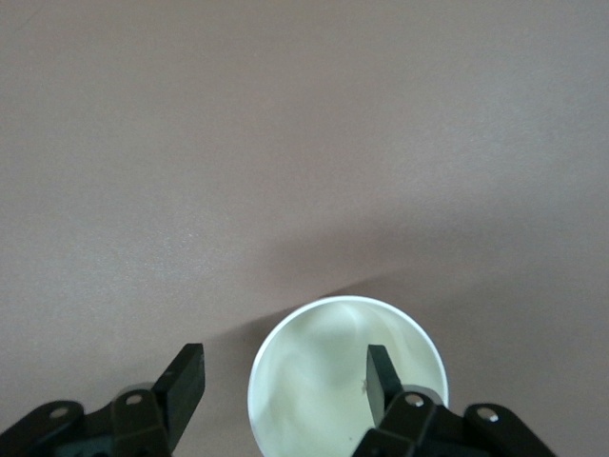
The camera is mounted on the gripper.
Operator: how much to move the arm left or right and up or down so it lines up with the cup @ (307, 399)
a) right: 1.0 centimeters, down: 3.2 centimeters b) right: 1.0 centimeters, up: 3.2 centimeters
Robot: a
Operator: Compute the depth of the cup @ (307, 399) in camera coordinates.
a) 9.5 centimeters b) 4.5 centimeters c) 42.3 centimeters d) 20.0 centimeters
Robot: d
